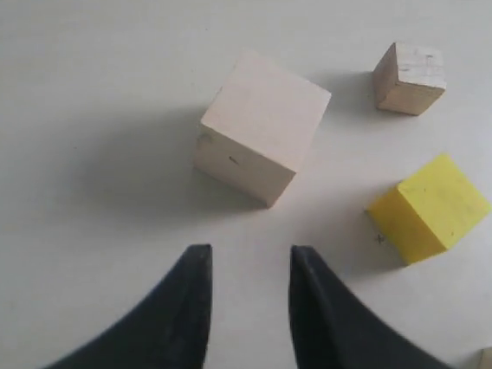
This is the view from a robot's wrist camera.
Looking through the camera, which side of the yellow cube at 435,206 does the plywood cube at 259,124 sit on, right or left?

left

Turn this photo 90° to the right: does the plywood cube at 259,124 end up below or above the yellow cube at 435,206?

above

